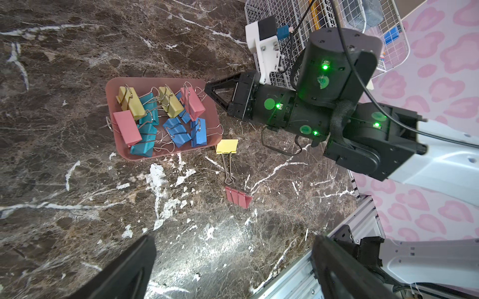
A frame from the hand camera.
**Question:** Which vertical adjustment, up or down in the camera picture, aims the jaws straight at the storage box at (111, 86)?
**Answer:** up

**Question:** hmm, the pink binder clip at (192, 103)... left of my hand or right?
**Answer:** left

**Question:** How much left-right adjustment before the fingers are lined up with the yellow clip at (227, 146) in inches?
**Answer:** 0.6 inches left

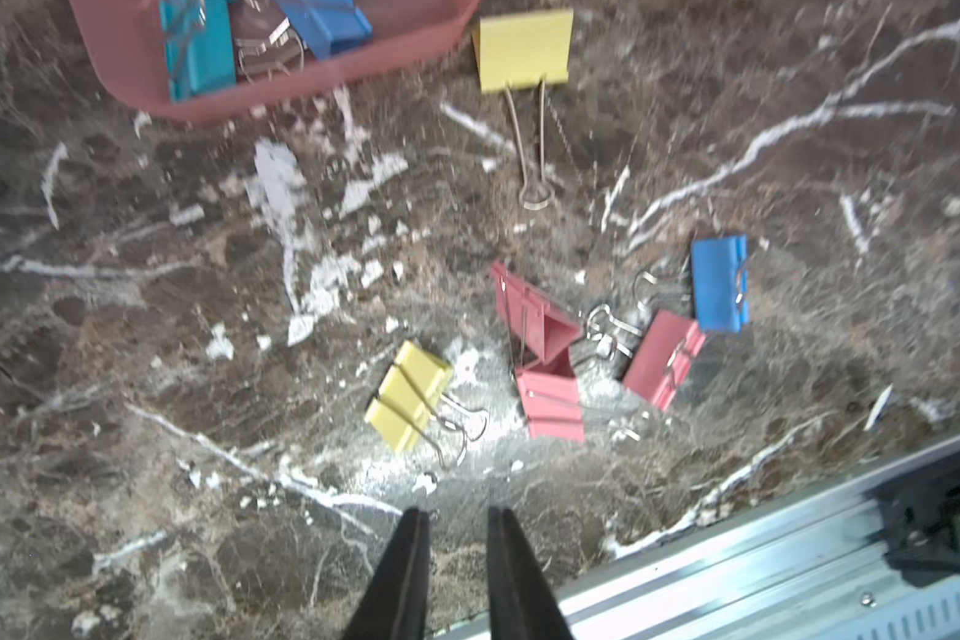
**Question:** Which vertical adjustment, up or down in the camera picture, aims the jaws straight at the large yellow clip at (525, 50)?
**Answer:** up

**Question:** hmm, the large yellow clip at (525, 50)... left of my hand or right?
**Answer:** right

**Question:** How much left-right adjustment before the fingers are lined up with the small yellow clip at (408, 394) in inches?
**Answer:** 1.1 inches left

